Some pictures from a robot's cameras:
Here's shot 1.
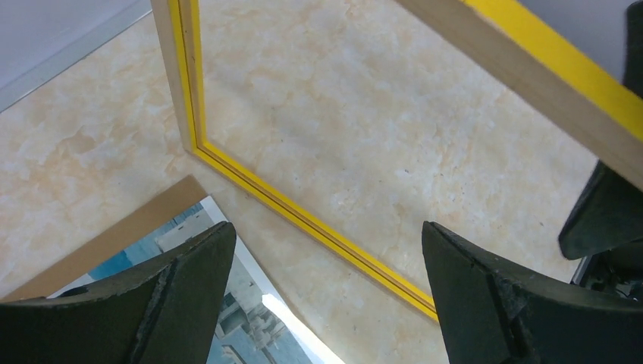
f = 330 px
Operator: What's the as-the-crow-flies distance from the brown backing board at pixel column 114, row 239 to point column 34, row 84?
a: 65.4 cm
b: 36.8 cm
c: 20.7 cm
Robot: c
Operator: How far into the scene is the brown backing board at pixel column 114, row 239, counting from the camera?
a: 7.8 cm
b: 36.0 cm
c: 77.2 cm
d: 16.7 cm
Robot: b
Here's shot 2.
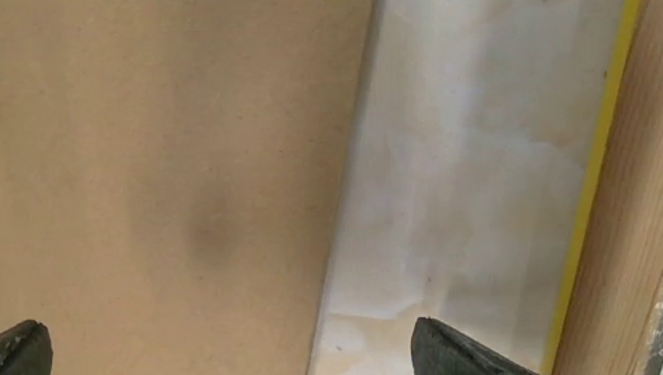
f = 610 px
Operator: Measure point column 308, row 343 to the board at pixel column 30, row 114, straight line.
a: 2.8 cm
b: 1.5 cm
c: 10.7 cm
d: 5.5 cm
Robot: c
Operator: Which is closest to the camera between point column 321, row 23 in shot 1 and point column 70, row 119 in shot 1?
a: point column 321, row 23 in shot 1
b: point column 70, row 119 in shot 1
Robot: b
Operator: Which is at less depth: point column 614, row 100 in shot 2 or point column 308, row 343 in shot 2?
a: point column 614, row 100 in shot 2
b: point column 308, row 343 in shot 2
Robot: a
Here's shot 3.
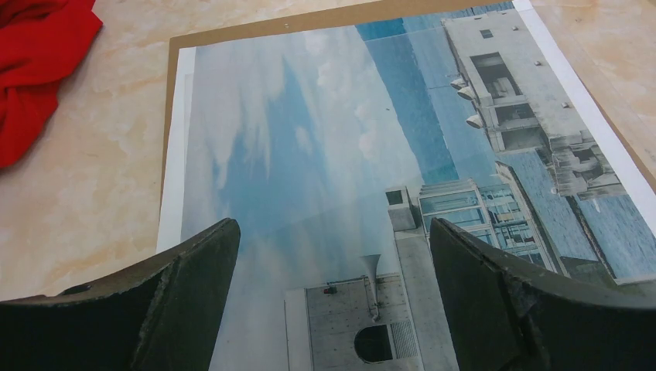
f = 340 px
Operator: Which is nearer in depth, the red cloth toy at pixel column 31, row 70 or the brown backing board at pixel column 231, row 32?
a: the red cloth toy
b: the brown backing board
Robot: a
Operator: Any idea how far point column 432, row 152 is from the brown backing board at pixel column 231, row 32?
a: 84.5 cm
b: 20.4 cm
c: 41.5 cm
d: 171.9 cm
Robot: b
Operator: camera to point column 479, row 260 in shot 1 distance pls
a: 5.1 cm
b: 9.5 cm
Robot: b
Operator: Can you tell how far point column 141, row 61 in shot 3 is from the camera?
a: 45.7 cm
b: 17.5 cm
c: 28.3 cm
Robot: c
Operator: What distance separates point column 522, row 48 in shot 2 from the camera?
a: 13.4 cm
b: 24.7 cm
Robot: a
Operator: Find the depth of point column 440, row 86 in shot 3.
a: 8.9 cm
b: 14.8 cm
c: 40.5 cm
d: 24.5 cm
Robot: d
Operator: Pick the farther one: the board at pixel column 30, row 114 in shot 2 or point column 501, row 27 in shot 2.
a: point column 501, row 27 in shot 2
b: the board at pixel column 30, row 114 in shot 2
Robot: b
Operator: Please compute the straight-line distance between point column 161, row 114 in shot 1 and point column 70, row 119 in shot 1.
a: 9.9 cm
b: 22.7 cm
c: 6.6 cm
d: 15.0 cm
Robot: a
